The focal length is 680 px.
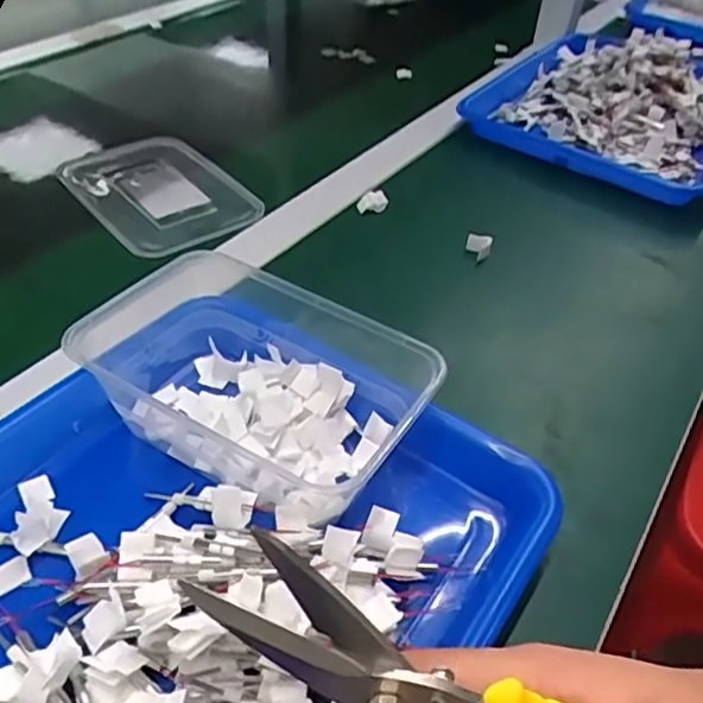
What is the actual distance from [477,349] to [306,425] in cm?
16.1

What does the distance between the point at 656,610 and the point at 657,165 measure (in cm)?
47.3

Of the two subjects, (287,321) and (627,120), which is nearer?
(287,321)

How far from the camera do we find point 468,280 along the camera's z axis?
509 mm

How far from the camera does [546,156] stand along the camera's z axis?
2.089 feet

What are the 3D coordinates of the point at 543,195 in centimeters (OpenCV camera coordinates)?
(16.9, -13.7, 60.1)

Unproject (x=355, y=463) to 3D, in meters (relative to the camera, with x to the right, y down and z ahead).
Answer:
(0.002, 0.058, 0.354)

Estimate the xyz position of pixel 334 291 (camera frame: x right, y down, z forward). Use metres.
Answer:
(-0.014, -0.049, 0.556)

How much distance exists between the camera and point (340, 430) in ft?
1.200

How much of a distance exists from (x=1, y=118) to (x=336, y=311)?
1.902 feet

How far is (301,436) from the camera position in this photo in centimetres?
35.8

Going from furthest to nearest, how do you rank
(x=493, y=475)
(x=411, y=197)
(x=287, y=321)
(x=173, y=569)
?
(x=411, y=197) → (x=287, y=321) → (x=493, y=475) → (x=173, y=569)

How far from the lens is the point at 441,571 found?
31.8 cm

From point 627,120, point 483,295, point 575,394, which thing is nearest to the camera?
point 575,394

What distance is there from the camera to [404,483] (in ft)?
1.220

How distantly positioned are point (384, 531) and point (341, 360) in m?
0.109

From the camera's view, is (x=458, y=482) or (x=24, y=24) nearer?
(x=458, y=482)

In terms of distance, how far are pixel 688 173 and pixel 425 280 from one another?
0.994ft

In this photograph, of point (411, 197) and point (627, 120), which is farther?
point (627, 120)

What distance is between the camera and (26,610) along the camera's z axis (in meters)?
0.295

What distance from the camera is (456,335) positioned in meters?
0.477

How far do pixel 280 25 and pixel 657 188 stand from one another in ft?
2.363

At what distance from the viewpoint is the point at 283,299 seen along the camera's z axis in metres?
0.384
